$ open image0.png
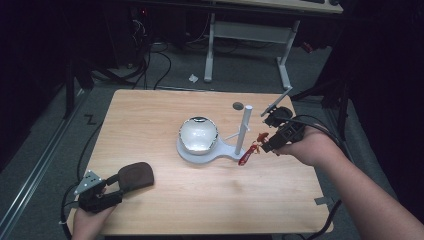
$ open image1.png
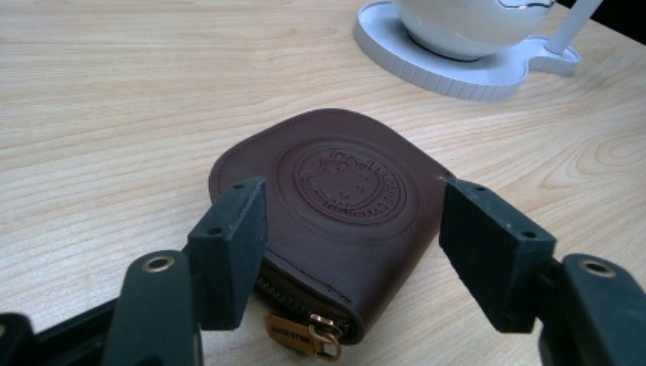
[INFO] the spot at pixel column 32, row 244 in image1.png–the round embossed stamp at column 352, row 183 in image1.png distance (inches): 5
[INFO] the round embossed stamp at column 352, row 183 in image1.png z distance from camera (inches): 6
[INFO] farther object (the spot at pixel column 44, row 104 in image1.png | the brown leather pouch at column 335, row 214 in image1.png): spot at pixel column 44, row 104 in image1.png
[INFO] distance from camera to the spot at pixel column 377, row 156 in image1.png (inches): 6
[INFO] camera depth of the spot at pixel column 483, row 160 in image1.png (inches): 9
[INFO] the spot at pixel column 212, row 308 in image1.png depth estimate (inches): 3
